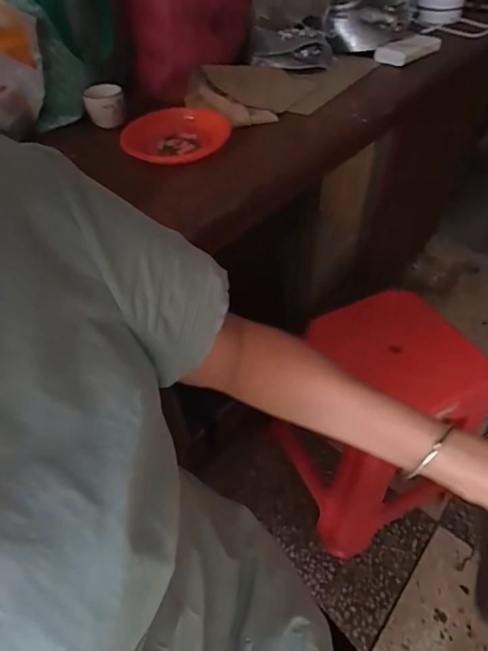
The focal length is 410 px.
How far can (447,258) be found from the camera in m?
1.658

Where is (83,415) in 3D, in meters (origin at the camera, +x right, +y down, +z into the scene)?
(-0.076, 0.042, 0.194)

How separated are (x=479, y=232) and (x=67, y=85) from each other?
5.342 ft

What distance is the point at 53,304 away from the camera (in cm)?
19.2

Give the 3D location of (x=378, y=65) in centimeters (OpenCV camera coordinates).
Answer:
(31.3, -60.6, 95.3)

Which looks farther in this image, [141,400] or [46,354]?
[141,400]

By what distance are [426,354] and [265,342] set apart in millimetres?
519

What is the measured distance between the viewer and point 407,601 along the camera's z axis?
2.965 ft

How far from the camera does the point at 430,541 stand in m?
0.982

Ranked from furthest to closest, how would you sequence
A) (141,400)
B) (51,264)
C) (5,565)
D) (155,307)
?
(155,307), (141,400), (51,264), (5,565)

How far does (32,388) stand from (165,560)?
0.379ft

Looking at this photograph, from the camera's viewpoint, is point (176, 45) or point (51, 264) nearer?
point (51, 264)

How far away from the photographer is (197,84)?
75.9 cm

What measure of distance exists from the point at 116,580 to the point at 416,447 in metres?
0.212

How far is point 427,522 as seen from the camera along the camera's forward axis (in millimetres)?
1016

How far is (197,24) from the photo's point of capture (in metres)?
0.733

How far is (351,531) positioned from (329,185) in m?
0.795

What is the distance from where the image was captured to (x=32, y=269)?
0.186 metres

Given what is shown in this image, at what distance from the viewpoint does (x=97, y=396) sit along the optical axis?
0.201 m

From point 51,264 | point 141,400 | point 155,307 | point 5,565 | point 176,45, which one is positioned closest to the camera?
point 5,565

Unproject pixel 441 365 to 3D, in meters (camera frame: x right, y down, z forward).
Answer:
(0.368, 0.074, 0.764)

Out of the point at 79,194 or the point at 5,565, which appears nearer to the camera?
the point at 5,565

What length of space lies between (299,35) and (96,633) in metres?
1.045
